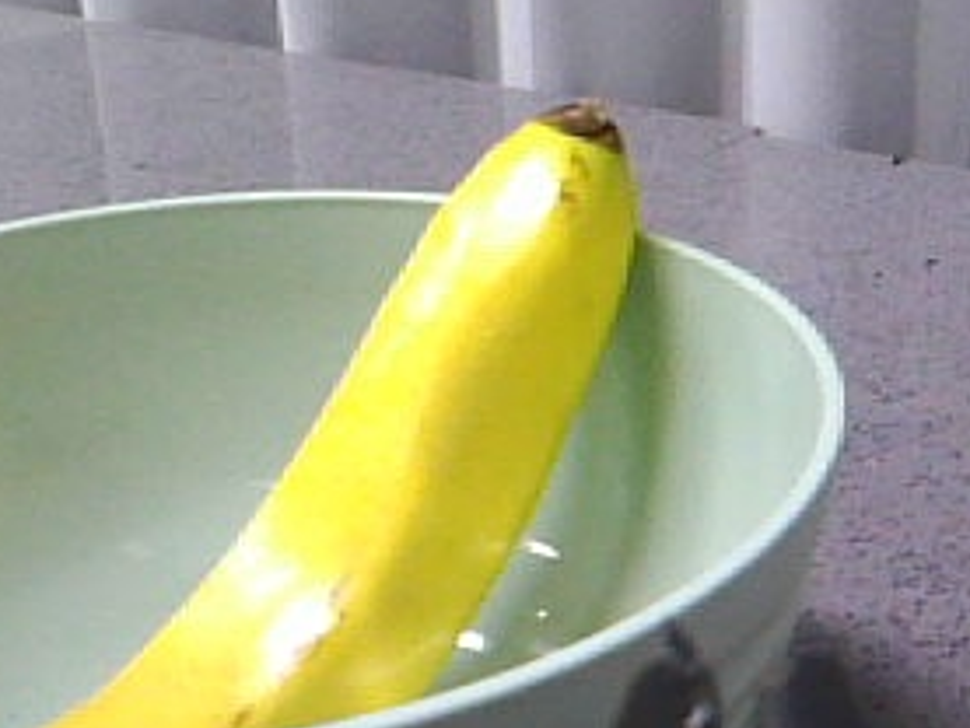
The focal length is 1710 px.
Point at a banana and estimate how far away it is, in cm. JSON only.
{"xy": [334, 610], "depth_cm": 28.1}
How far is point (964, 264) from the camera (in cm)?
60.0
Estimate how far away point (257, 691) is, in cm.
27.3
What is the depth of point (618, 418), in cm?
33.5
